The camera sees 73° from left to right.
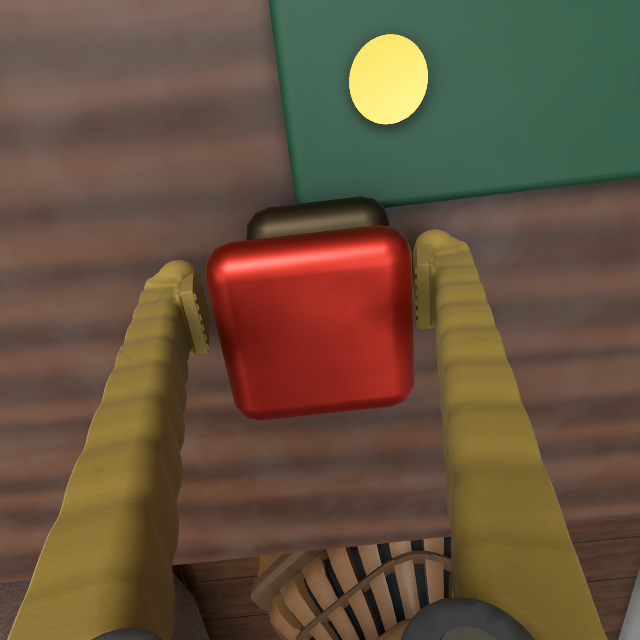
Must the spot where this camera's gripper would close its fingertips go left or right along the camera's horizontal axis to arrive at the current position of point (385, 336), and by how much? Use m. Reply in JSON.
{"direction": "right", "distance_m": 0.031}

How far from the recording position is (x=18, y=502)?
0.321m

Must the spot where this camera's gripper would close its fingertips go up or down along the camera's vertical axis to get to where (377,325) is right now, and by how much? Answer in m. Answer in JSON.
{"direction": "down", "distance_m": 0.022}

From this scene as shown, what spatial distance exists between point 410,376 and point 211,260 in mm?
92

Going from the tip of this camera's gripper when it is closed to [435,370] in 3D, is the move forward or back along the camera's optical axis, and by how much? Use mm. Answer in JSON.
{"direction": "forward", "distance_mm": 51}

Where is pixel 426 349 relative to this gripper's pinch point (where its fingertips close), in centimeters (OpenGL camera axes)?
(7.4, -3.8, -4.4)

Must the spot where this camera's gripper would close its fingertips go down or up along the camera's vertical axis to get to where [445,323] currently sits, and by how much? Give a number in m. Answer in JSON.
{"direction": "down", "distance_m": 0.021}

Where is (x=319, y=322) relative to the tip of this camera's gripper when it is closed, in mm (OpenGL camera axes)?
(6, -21, 69)

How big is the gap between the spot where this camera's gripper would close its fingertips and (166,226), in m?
0.085

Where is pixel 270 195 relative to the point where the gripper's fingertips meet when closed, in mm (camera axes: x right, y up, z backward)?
(-21, 47, -2)

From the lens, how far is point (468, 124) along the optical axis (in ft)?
0.694

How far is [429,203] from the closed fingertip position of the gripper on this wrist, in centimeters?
8.0

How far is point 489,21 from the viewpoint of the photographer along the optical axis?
19.4cm

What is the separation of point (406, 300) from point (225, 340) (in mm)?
71

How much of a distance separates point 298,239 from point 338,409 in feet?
0.239

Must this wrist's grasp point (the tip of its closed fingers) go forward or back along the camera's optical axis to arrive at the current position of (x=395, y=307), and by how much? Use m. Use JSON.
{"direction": "back", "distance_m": 0.069}

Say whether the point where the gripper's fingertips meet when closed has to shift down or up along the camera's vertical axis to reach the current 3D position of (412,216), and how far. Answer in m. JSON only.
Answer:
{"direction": "up", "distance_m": 0.038}

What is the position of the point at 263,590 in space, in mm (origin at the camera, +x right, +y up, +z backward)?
(-136, -650, -1046)

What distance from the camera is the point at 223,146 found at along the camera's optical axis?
22.4cm

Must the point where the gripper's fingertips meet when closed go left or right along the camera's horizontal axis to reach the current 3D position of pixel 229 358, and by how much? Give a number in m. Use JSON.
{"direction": "left", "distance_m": 0.030}
